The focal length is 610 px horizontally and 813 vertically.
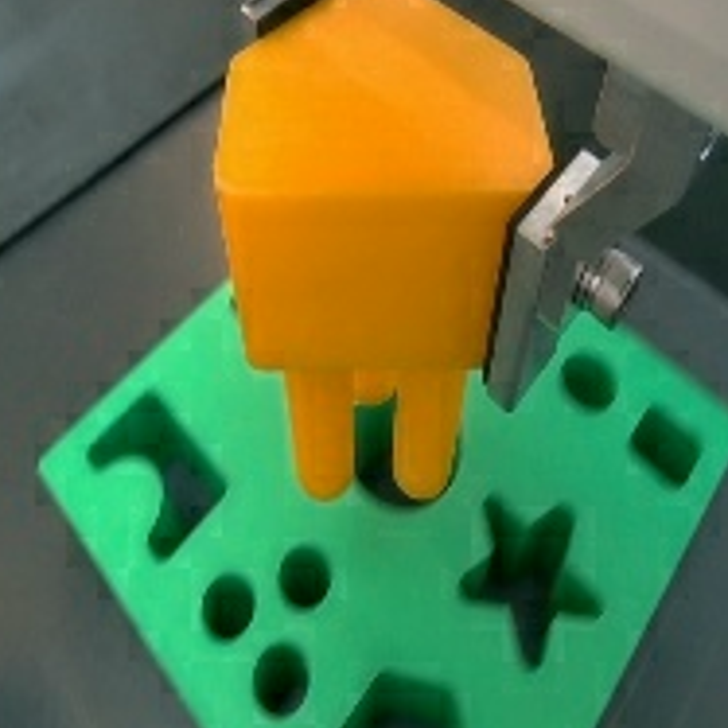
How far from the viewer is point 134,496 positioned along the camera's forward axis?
26.3 cm

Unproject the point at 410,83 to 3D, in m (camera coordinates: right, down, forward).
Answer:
(0.010, -0.043, 0.125)

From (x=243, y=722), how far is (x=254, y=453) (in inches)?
3.37

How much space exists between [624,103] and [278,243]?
0.063 metres

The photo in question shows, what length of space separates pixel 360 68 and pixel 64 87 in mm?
368

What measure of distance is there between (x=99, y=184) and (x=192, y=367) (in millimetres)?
197

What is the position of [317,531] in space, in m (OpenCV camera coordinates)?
(-0.019, 0.053, 0.253)

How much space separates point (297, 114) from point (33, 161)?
1.189ft

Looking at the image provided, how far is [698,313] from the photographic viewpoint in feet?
1.198

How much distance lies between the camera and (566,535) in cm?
25.7

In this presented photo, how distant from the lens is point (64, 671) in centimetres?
27.7

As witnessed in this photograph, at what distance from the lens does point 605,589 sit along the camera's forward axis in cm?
23.8

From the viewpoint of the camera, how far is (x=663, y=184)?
3.61 inches

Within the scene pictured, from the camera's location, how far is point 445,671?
22.5 cm

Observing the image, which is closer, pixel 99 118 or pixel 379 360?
pixel 379 360

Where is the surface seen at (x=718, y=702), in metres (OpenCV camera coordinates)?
(0.157, 0.112, 0.263)

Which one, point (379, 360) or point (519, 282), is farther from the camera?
point (379, 360)

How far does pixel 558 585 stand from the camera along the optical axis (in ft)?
0.837

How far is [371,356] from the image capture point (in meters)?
0.135

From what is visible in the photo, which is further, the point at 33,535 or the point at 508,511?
the point at 33,535

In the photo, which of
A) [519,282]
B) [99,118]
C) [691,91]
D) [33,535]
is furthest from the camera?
[99,118]

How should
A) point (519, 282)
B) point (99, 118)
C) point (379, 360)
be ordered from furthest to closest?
point (99, 118), point (379, 360), point (519, 282)
